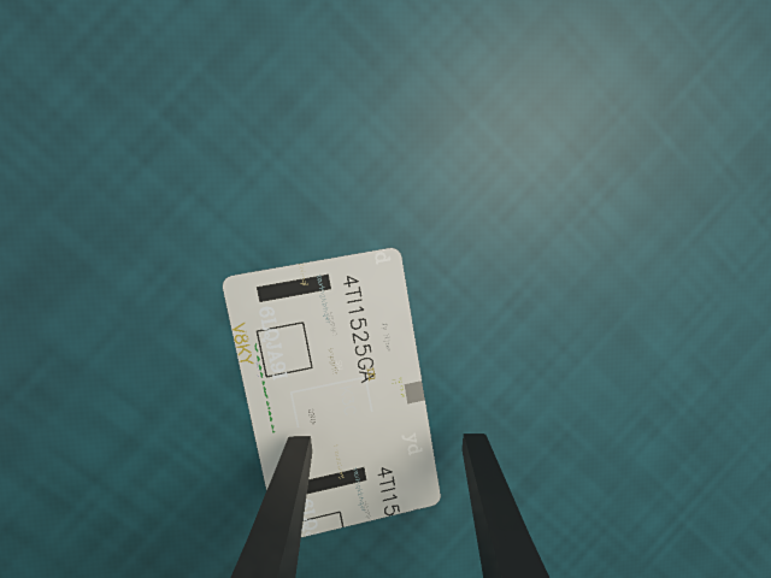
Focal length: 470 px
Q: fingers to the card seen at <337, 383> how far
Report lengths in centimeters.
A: The fingertips are 2.3 cm from the card seen at <337, 383>.
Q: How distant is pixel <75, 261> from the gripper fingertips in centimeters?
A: Close to 10.4 cm.
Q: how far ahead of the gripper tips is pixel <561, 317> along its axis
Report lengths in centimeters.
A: Roughly 2.8 cm.
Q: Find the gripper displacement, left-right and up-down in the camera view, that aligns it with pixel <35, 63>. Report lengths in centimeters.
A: Roughly 9.4 cm to the left and 10.2 cm up.
